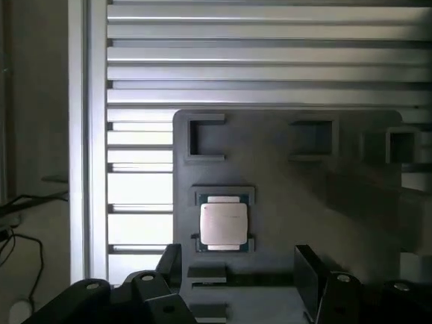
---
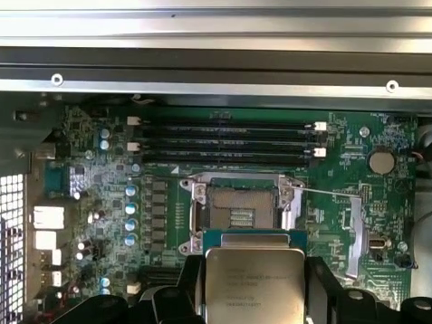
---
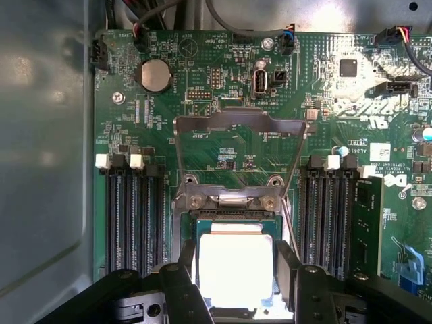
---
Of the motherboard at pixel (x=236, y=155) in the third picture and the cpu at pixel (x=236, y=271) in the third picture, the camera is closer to the cpu.
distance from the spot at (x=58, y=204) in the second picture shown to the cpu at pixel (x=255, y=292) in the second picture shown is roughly 205 millimetres
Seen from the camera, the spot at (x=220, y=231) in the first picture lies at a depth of 260 millimetres.
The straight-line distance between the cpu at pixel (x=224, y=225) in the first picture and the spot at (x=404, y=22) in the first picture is 255 millimetres.
